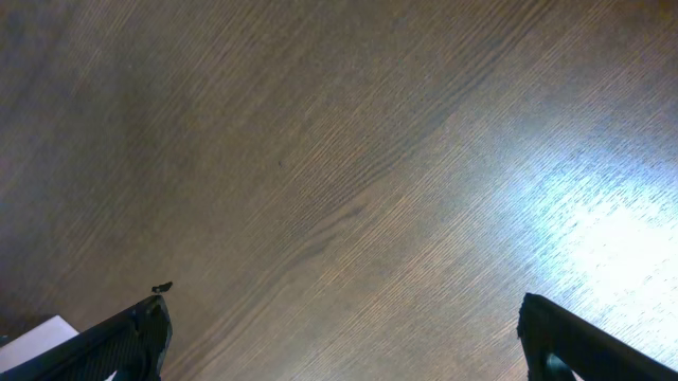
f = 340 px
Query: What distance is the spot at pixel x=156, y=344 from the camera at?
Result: 3.5 inches from the camera.
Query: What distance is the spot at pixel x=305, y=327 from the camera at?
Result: 13.7 inches from the camera.
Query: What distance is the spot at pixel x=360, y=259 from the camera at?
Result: 13.1 inches from the camera.
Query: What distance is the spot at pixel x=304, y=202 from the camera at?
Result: 12.9 inches from the camera.
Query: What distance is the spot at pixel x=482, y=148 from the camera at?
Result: 12.1 inches from the camera.
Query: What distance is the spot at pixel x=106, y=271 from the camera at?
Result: 14.0 inches from the camera.
